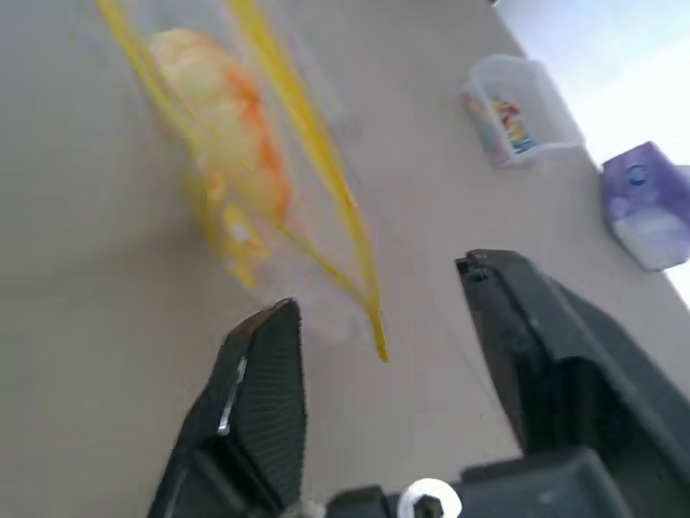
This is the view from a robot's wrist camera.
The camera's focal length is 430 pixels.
The distance between the lens and the spot at pixel (150, 250) is 18.5 cm.
The range from the camera to the spot at pixel (602, 325) is 6.5 cm.
The distance between the lens and the spot at pixel (484, 345) is 8.0 cm.
Going straight from the spot at pixel (602, 325) to the spot at pixel (490, 360) covers 2.1 cm.
From the viewpoint of this photo, the spot at pixel (231, 448) is 6.4 cm away.
Of the spot at pixel (134, 256) and the spot at pixel (665, 384), the shallower in depth is the spot at pixel (665, 384).
The spot at pixel (490, 360) lies at roughly 7.9 cm from the camera.
